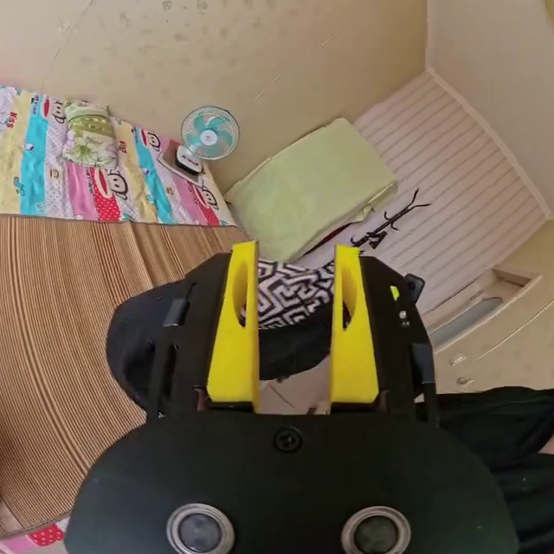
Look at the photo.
What distance separates the spot at pixel (323, 88) from the camera?
A) 3.1 feet
B) 5.7 feet
B)
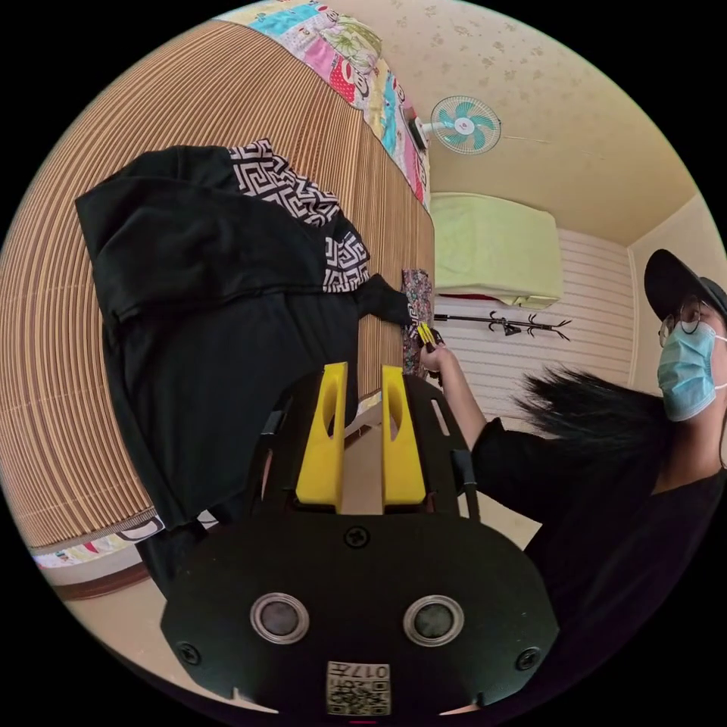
What distance separates the spot at pixel (478, 385) from the camera?
A) 4.4 feet
B) 7.2 feet
C) 11.7 feet
B)
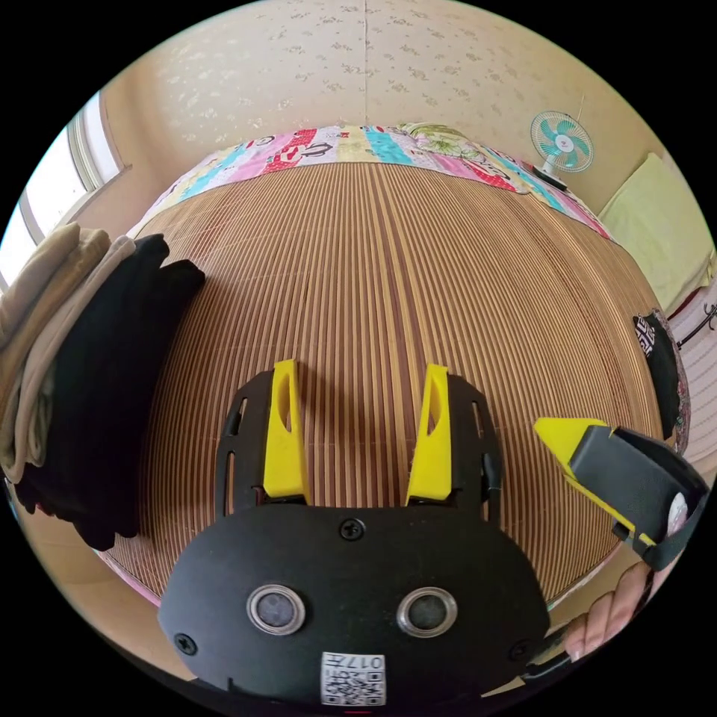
What distance separates the spot at pixel (391, 261) from the camera?
A) 0.5 feet
B) 0.8 feet
B)
